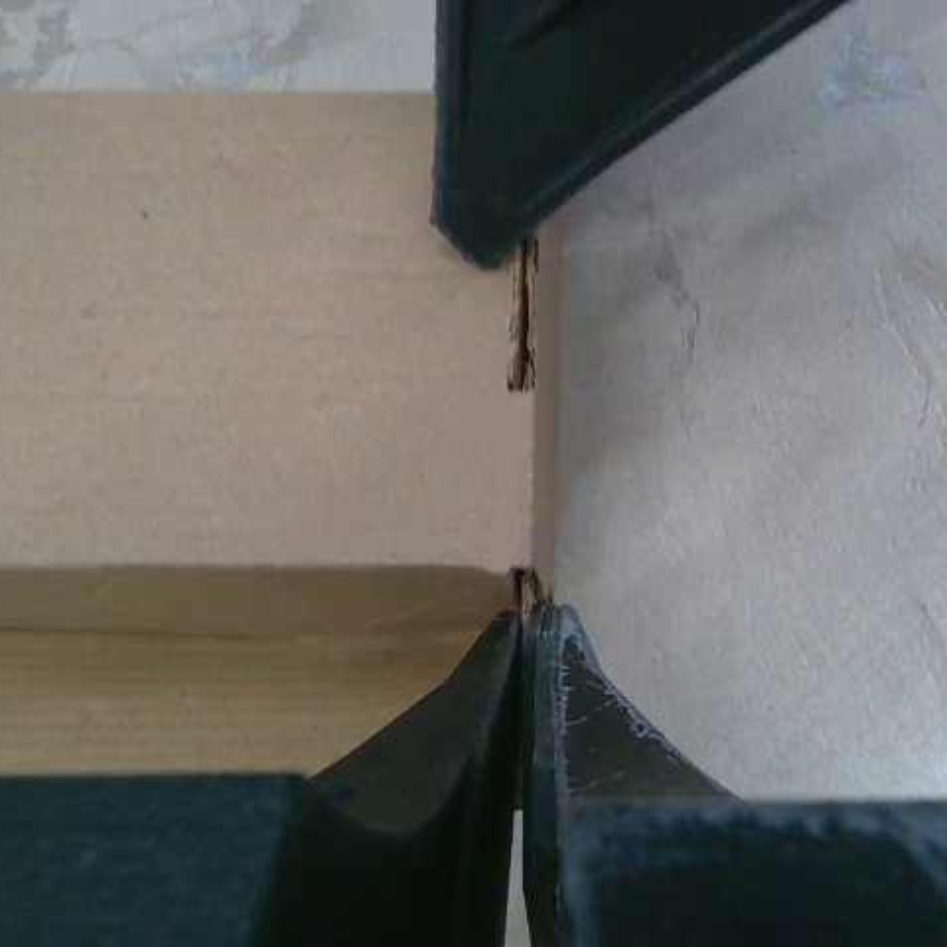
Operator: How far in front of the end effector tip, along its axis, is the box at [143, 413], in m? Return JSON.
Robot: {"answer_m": 0.020}
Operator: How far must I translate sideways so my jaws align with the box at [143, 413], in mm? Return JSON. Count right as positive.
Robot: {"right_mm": -65}
